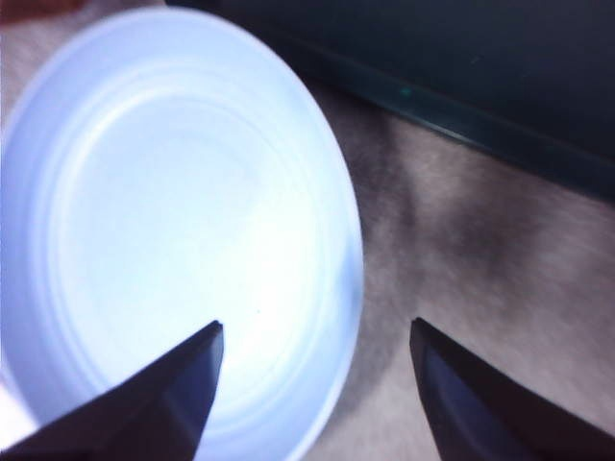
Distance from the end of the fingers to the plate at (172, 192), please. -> ~4.1 inches.
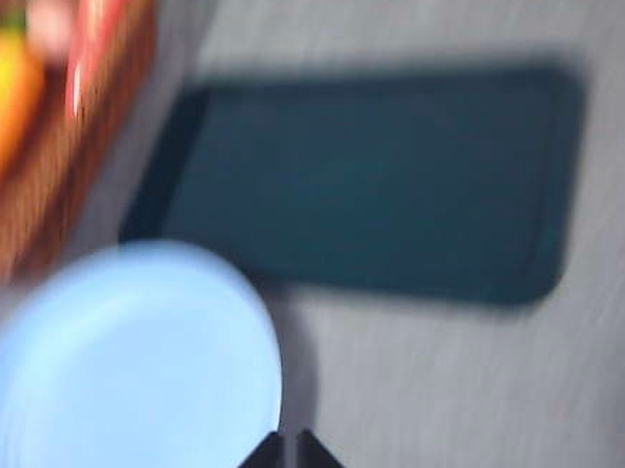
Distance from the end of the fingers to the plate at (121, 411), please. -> ~10.2 inches.
